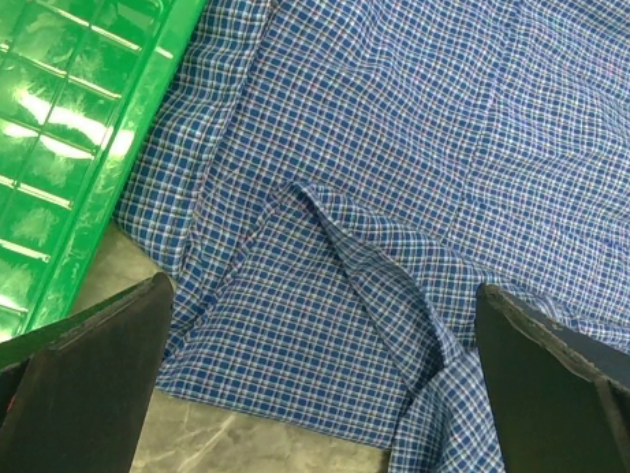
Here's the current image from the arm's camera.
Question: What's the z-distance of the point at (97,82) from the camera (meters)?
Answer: 0.262

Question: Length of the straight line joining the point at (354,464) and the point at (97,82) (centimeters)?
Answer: 24.8

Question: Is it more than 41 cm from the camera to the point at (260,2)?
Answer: No

